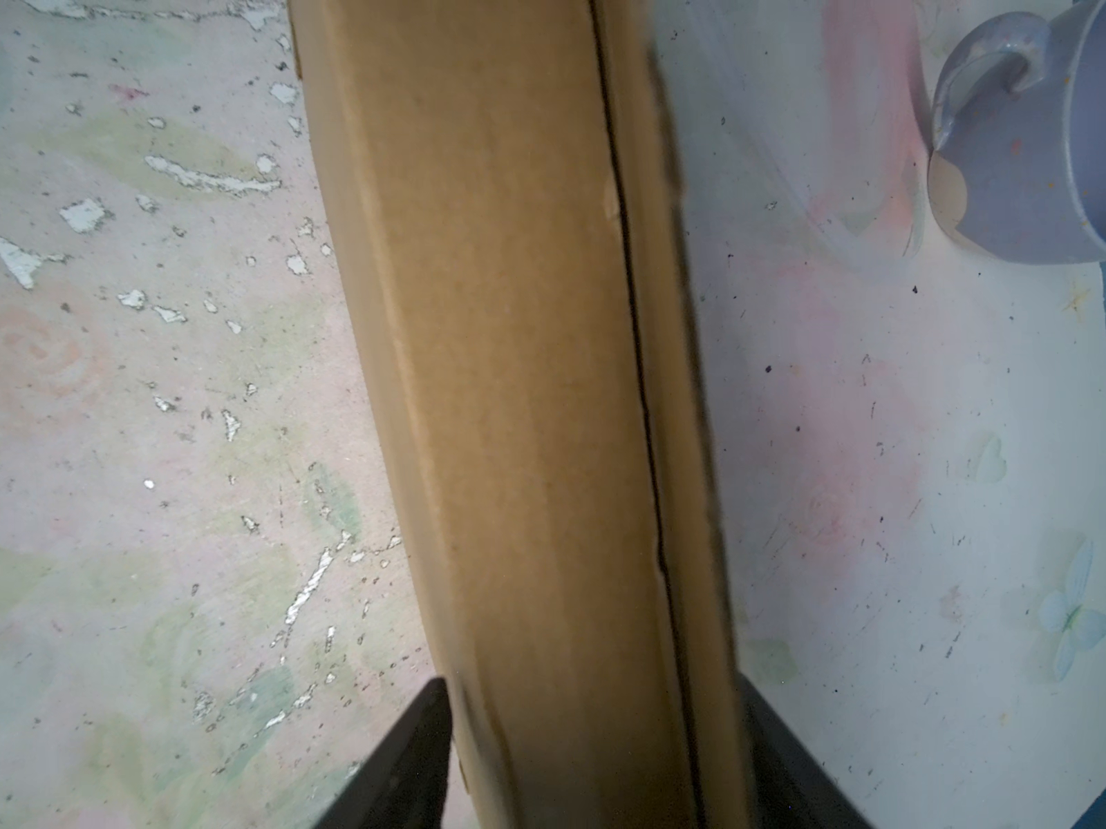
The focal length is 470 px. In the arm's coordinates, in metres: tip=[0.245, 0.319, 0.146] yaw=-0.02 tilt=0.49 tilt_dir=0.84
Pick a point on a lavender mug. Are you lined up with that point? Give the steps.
Lavender mug: at (1068, 148)
Going straight down, the gripper lands at: (479, 519)
Offset right in the image: about 0.253 m
Offset up in the image: about 0.159 m
Image right, in the arm's axes = (cos(yaw), sin(yaw)) = (cos(-0.02), sin(-0.02)) = (1.000, -0.020)
Image up, in the arm's axes = (-sin(yaw), cos(yaw)) = (0.020, 1.000)
Move = offset right * image right + offset up * image up = 0.253 * (1.000, -0.020) + 0.159 * (0.020, 1.000) = (0.256, 0.154) m
Target = tip + move = (0.245, 0.319) + (0.256, 0.154) = (0.501, 0.473) m
Length of the move = sqrt(0.256^2 + 0.154^2) = 0.299 m
Lined up (within 0.02 m)? 0.299 >= 0.02, so no
